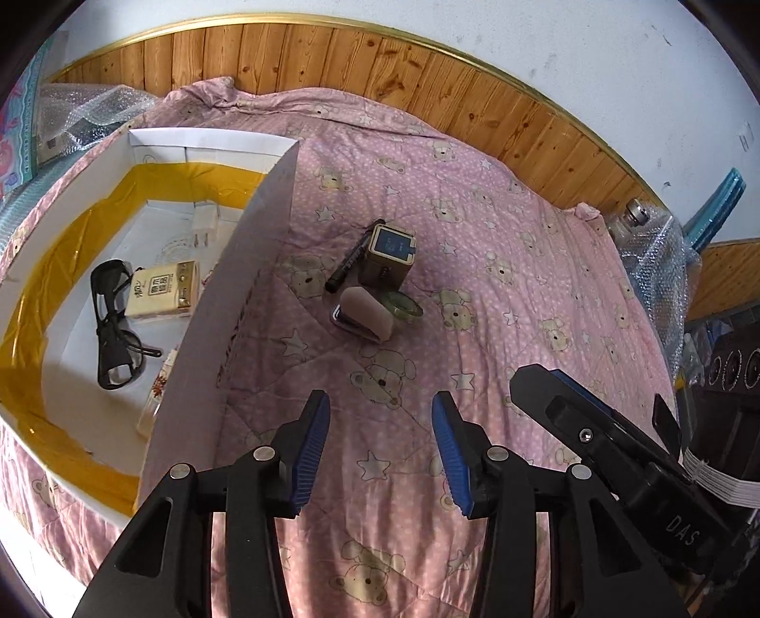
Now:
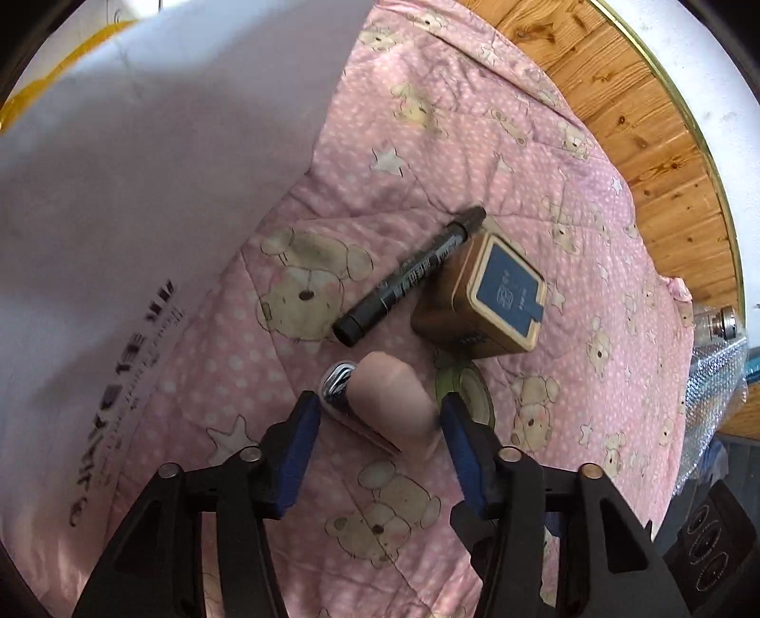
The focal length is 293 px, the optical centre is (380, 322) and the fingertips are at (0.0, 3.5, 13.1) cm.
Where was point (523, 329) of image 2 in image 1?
[404, 257]
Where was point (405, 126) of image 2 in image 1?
[328, 192]
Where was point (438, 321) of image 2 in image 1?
[368, 272]
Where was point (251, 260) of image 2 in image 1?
[278, 273]
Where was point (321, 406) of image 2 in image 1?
[331, 322]
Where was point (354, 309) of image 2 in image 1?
[331, 276]
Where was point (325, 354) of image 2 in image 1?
[325, 300]
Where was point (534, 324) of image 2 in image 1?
[411, 255]
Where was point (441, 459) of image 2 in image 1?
[403, 337]
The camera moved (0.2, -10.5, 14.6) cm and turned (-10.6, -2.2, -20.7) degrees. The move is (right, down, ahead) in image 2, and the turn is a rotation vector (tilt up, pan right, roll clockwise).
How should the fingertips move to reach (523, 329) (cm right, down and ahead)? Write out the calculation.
Match in image 1: (404, 257)
Lens distortion: small
With the camera's turn undone = (404, 257) rotated by (10.6, 2.2, 20.7) degrees = (450, 214)
Parallax in y = 214 - 329 = -115 px
Pixels from centre = 214 - 322 = -108 px
Depth = (focal length * move down - pixels from centre * move ahead) / parallax = (293 * (-10.5) - (-108) * 14.6) / (-115) = (-3076.5 - (-1576.8)) / (-115) = -1499.7 / (-115) = 13.0 cm
Right of the camera ~ 7.0 cm
Down from the camera ~ 0.3 cm
Offset = (right, down, depth) - fingertips = (7.0, 0.3, 13.0) - (0.0, 3.5, 13.1) = (7.0, -3.2, -0.1) cm
Would closing now pinch that exact spot? no
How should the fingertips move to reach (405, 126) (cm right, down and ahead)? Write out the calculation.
Match in image 1: (328, 192)
Lens distortion: too large to triangulate
Depth by eye ~ 18.6 cm
Right of the camera ~ 1.9 cm
Down from the camera ~ -14.9 cm
Offset = (right, down, depth) - fingertips = (1.9, -14.9, 18.6) - (0.0, 3.5, 13.1) = (1.9, -18.4, 5.5) cm
Would closing now pinch that exact spot? no
